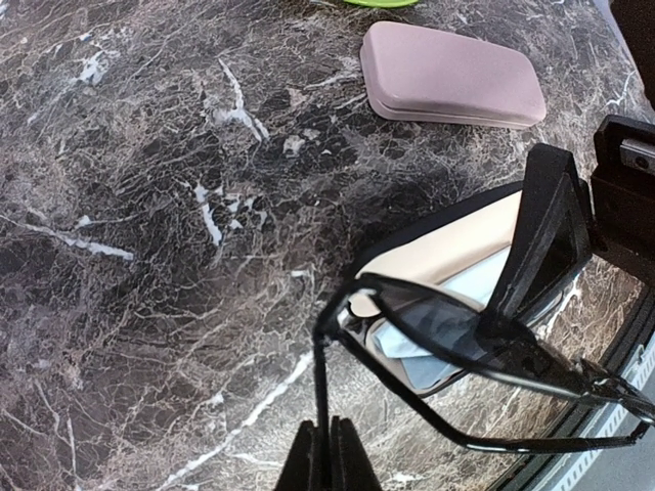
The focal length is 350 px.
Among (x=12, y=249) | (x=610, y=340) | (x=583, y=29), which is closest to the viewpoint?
(x=12, y=249)

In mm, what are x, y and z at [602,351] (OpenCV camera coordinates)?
(307, 114, 283)

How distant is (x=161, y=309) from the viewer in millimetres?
195

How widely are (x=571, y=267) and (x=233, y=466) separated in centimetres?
22.7

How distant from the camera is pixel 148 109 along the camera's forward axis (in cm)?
20.1

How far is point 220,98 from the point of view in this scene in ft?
0.699

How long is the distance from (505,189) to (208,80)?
0.208 m

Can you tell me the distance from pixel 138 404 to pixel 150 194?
132mm

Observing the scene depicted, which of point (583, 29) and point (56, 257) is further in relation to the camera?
point (583, 29)

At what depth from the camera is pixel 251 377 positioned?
0.204 m

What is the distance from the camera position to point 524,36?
291mm

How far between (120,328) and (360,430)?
171 millimetres

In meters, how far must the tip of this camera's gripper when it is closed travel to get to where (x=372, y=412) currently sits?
0.145

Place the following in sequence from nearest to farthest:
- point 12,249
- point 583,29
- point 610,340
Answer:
point 12,249 → point 610,340 → point 583,29

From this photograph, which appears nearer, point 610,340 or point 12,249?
point 12,249

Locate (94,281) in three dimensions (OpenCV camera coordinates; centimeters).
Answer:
(-13.8, 2.2, 18.6)

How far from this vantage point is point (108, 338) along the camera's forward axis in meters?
0.186

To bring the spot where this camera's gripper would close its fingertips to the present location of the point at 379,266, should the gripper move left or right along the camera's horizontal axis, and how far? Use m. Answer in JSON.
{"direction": "right", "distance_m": 0.029}

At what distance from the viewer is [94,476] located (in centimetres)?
17.2

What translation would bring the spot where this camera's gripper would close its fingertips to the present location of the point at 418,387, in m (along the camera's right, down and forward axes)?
(0.054, 0.027, 0.093)

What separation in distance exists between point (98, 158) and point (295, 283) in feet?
0.500

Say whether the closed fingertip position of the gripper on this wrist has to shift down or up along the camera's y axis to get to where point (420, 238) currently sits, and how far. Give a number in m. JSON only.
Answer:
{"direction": "up", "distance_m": 0.058}

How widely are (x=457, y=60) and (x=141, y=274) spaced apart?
0.866 feet

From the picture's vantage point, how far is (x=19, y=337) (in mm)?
169

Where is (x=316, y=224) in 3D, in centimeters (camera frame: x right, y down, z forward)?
(-0.1, -1.4, 22.1)

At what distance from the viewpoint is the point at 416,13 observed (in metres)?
0.257

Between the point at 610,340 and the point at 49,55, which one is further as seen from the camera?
the point at 610,340
